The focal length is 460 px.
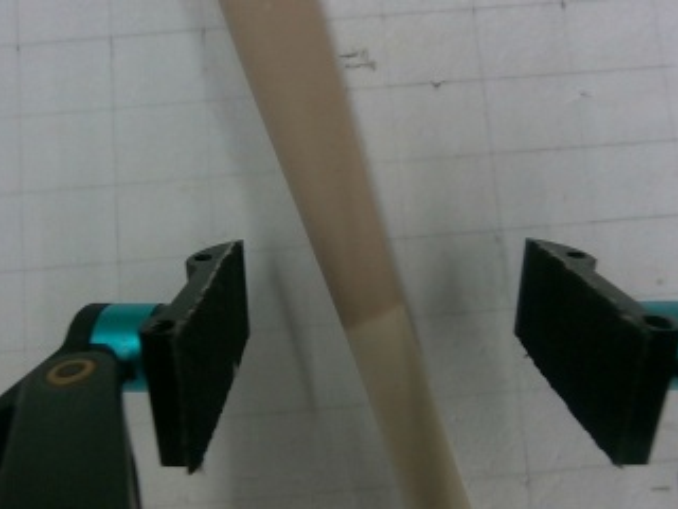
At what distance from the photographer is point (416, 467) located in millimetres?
110

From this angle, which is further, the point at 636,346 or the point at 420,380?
the point at 420,380

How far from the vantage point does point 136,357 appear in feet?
0.226

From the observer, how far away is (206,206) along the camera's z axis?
0.115 metres

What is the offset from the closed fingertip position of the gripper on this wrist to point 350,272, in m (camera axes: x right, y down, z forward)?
(-0.005, -0.002, 0.001)

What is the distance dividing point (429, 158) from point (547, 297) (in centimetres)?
4.9

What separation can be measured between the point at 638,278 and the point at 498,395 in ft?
0.149

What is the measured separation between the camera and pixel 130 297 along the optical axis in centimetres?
11.3

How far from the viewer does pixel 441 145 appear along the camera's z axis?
117 millimetres

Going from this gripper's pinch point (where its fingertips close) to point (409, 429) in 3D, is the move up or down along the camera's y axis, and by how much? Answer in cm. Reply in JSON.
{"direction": "down", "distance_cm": 3.6}

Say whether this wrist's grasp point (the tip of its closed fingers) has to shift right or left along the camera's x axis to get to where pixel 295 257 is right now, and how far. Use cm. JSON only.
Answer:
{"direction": "left", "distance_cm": 1.8}

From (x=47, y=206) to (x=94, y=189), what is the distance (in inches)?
0.49

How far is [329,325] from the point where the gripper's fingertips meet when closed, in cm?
1.5

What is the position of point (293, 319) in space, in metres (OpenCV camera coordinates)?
(-0.011, 0.016, 0.113)

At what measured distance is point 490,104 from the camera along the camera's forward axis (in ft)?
0.387

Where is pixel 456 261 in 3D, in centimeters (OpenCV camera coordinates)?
(2.9, 0.2, 11.4)

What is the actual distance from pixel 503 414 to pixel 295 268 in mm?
61

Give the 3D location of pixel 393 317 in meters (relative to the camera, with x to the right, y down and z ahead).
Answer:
(0.013, 0.015, 0.113)

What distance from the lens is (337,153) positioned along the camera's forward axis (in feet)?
0.382

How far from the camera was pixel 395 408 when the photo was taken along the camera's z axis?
0.364 feet

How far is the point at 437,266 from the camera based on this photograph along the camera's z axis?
114 millimetres

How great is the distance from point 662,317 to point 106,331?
3.16 inches

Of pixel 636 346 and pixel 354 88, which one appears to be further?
pixel 354 88

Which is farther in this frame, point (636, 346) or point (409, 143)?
point (409, 143)

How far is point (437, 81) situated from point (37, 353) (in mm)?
121
